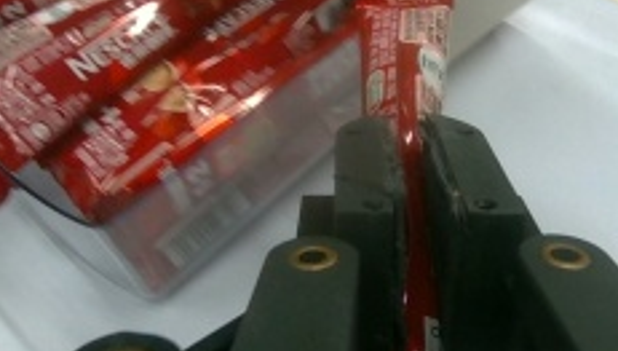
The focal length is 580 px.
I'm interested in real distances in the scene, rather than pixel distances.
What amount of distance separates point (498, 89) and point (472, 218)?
247 mm

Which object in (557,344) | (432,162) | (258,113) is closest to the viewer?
(557,344)

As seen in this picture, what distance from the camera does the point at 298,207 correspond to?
24.2cm

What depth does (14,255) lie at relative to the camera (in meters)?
0.219

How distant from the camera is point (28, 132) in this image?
0.197m

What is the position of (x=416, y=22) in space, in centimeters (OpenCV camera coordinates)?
(2.5, -3.5, 13.1)

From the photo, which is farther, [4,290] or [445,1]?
[4,290]

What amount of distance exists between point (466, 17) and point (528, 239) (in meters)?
0.211

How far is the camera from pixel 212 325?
209 mm

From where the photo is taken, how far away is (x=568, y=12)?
356 millimetres

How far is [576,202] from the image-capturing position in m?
0.259

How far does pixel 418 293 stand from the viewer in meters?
0.088

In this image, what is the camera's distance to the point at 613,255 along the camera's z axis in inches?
9.53

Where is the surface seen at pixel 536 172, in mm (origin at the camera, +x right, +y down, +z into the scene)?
(107, -1, 267)

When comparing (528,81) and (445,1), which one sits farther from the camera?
(528,81)

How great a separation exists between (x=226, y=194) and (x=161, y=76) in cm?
5.6

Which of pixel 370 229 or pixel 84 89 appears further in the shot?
pixel 84 89

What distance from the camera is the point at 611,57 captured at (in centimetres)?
33.1

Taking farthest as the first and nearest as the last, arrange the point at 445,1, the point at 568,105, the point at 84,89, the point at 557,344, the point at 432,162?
the point at 568,105, the point at 84,89, the point at 445,1, the point at 432,162, the point at 557,344

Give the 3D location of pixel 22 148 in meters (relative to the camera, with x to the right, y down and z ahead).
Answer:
(-0.093, -0.009, 0.196)

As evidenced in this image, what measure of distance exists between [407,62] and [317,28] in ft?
0.298

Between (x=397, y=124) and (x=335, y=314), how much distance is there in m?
0.063

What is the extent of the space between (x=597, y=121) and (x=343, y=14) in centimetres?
16.4
